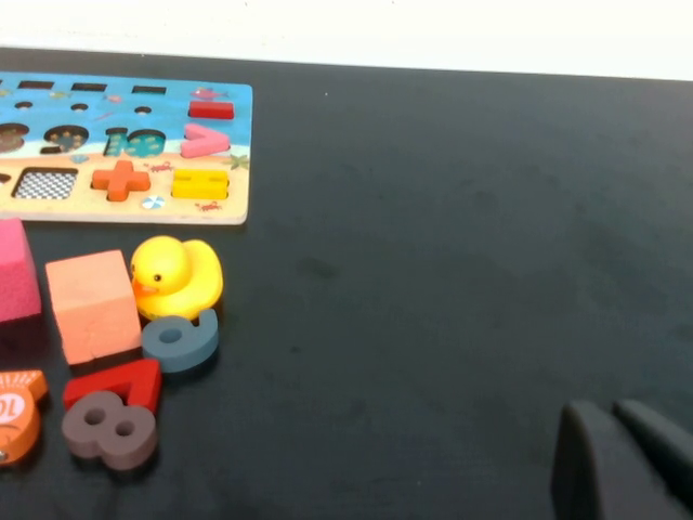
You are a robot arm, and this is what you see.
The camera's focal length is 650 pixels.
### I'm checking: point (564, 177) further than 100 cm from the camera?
Nope.

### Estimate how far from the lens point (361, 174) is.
40.5 cm.

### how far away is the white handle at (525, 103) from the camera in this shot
I don't see the white handle anywhere in the frame.

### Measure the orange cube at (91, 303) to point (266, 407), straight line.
8.0 cm.

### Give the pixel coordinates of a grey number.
(180, 339)

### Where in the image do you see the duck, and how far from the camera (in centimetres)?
(175, 280), 28.0 cm

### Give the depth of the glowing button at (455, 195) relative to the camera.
I can't spot any glowing button.

